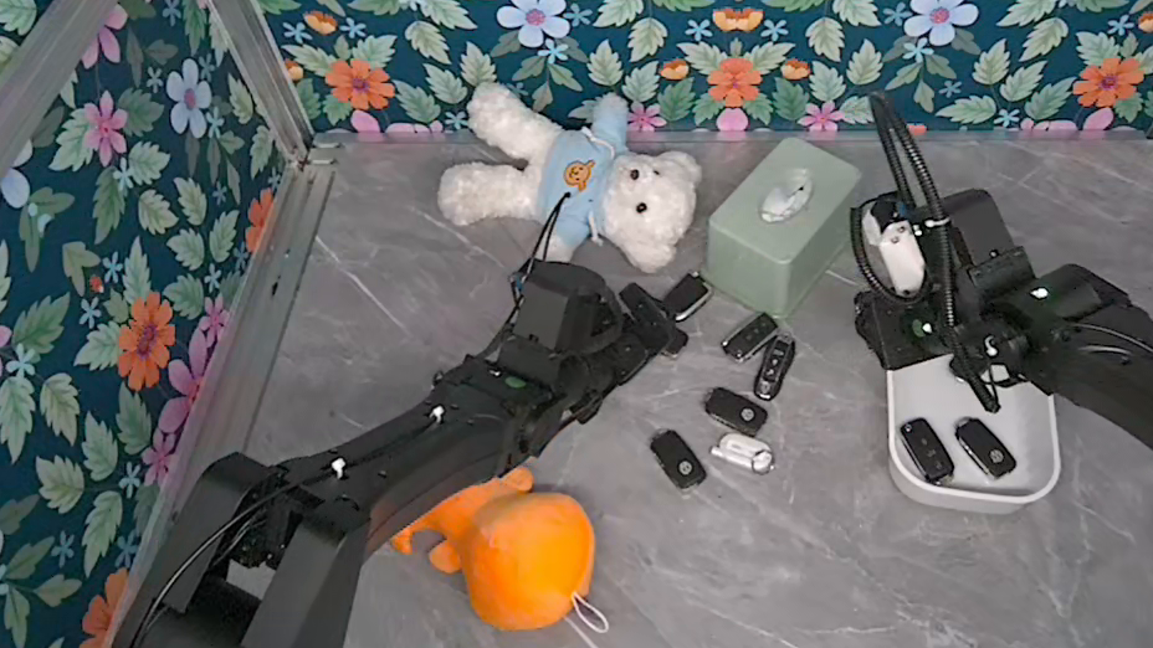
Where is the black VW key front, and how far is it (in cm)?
(682, 469), 91.9 cm
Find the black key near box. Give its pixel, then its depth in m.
(931, 457), 0.921 m
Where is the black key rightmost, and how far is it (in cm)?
(979, 441), 93.7 cm
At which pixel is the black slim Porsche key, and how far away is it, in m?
(777, 356), 0.996 m
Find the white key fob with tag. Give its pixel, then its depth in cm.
(757, 456), 93.1 cm
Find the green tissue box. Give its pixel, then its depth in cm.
(790, 214), 104.8 cm
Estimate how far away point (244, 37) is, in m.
1.11
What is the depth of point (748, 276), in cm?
104.7
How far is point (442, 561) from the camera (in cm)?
85.7
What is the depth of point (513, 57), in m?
1.16
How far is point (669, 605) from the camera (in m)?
0.85
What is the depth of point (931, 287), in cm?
69.9
